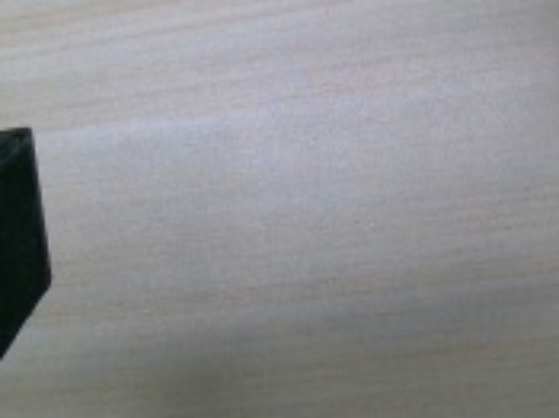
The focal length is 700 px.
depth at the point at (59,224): 13.9 cm
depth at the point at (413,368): 12.5 cm
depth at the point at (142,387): 12.9 cm
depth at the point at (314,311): 13.0 cm
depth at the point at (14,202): 8.7 cm
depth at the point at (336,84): 14.1 cm
